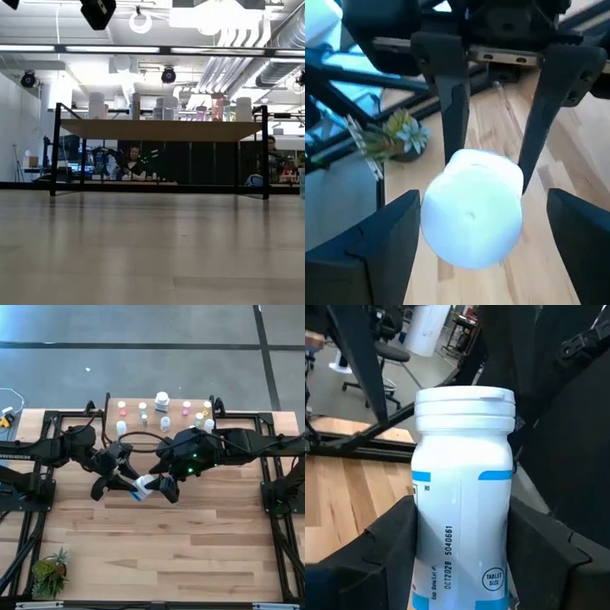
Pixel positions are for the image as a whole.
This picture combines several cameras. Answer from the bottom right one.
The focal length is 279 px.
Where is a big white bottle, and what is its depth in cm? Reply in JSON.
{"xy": [461, 495], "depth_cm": 8.7}
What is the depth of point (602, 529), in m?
2.150
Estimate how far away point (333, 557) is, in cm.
6.2
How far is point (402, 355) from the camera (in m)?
2.913
